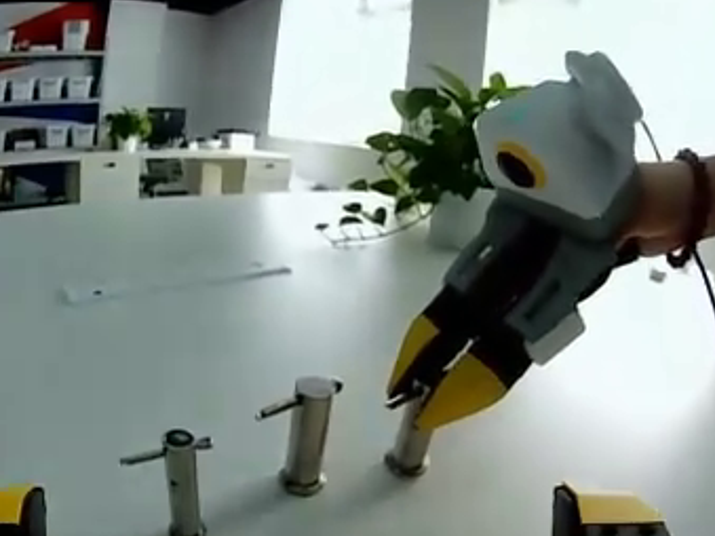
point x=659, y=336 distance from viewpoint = 55.9 centimetres
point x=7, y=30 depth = 324.0 centimetres
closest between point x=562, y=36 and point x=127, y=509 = point x=127, y=509
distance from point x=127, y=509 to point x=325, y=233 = 68.6 centimetres
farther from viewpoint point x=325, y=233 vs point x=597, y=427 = point x=325, y=233
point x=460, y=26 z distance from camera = 258.7 centimetres
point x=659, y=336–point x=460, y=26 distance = 263.8 centimetres
